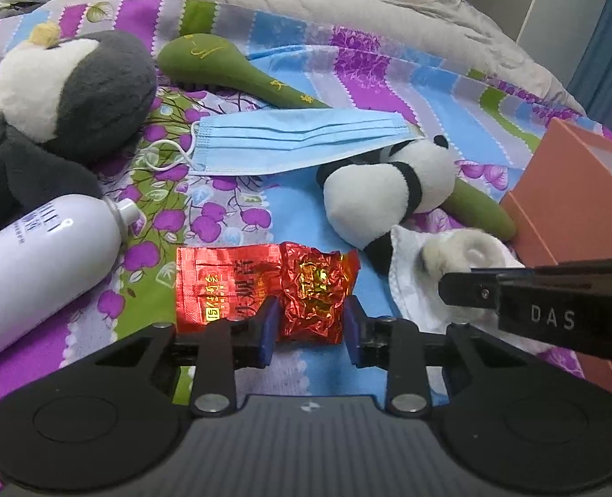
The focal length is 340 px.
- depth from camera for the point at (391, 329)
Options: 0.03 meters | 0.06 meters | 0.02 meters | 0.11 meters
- 0.11 meters
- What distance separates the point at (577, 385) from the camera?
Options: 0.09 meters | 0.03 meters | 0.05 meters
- 0.05 meters
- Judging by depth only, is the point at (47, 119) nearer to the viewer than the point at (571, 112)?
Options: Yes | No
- Yes
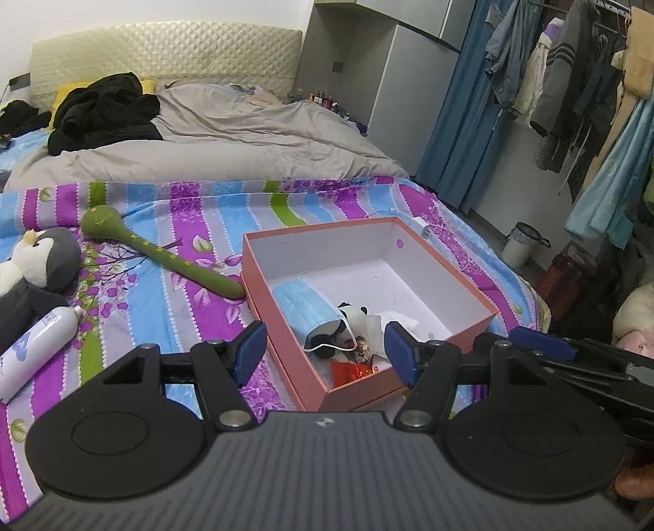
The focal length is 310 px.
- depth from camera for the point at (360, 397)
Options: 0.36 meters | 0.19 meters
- 0.36 meters
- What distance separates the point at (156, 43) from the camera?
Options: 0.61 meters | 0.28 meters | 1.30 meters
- 1.30 meters
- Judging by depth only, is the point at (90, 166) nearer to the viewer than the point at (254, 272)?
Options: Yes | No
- No
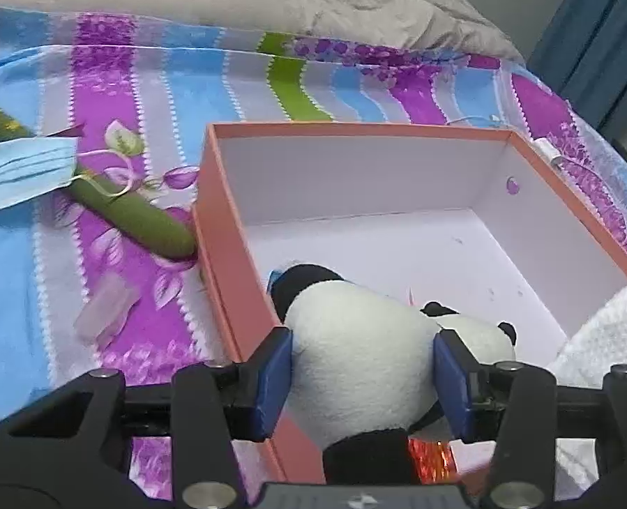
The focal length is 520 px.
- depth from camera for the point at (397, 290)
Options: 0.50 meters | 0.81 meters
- 0.50 meters
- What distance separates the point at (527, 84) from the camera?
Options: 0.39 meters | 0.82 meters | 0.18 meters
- 0.82 meters
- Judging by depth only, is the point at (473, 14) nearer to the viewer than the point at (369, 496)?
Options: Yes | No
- No
